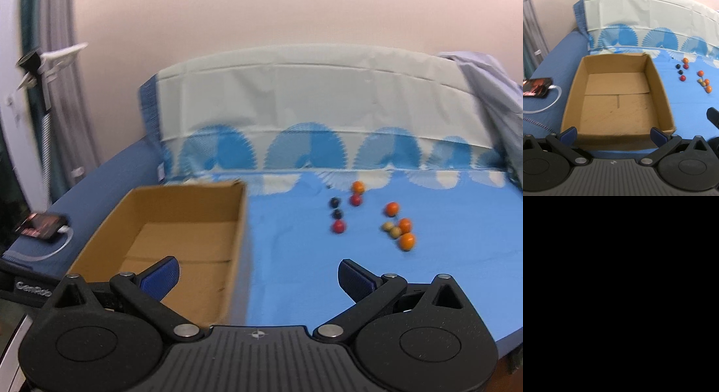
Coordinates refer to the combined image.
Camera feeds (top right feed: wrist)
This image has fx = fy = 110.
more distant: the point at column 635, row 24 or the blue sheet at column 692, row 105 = The point at column 635, row 24.
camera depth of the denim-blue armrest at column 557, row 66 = 373 millimetres.
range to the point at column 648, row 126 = 350 millimetres.
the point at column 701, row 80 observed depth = 502 millimetres.
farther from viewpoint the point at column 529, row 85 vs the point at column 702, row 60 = The point at column 702, row 60.
